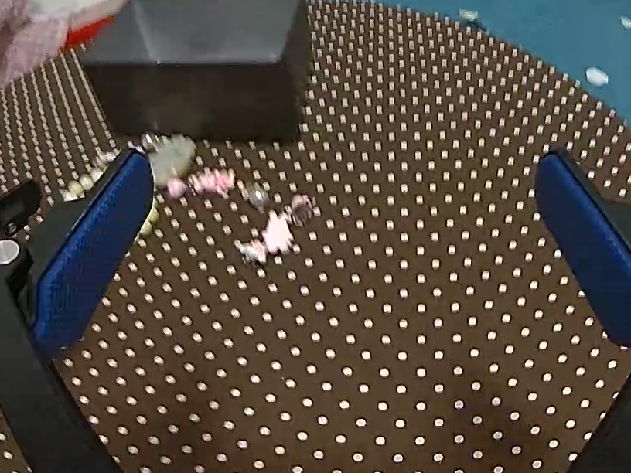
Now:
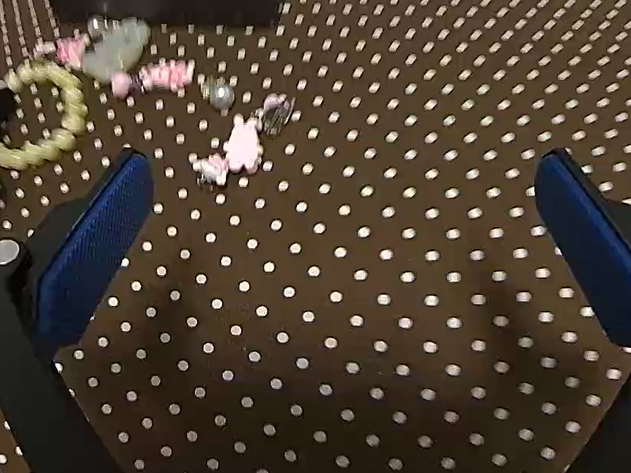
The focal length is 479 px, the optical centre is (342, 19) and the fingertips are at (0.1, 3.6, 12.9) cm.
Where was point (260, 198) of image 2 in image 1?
[291, 271]
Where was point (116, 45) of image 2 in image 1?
[168, 157]
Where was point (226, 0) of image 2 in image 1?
[258, 117]
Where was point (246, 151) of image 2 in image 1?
[280, 237]
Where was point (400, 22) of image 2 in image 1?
[395, 136]
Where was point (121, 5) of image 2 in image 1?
[169, 123]
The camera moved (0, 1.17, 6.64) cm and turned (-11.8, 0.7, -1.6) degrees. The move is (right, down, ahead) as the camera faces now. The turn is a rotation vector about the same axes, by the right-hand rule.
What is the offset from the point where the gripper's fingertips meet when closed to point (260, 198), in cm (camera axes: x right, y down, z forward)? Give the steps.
In image 1: (291, 271)
Lens distortion: too large to triangulate
Depth ≈ 17.6 cm
Right of the camera ≈ -3.2 cm
Down from the camera ≈ 7.0 cm
Offset = (right, down, depth) - fingertips = (-3.2, 7.0, 17.6) - (0.1, 3.6, 12.9) = (-3.3, 3.4, 4.7) cm
Is that point where the fingertips would close? no
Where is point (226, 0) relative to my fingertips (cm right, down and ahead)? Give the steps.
In image 1: (258, 117)
Lens distortion: small
Without the rotation = (258, 117) rotated by (11.8, -0.7, 1.6) degrees = (252, 15)
Shift in x = 252 - 226 = 26 px
Pixels from centre = 252 - 342 = -90 px
Depth = (focal length * move right - pixels from centre * move ahead) / shift = (479 * 0 - (-90) * 6.64) / 26 = (0 - (-597.6)) / 26 = 597.6 / 26 = 23.0 cm
Right of the camera = (x - centre x) * depth / focal length = (226 - 342) * 23.0 / 479 = -5.6 cm
Down from the camera = (y - centre y) * depth / focal length = (0 - 19) * 23.0 / 479 = -0.9 cm
Offset = (right, down, depth) - fingertips = (-5.6, -0.9, 23.0) - (0.1, 3.6, 12.9) = (-5.7, -4.5, 10.1) cm
Is that point where the fingertips would close? no
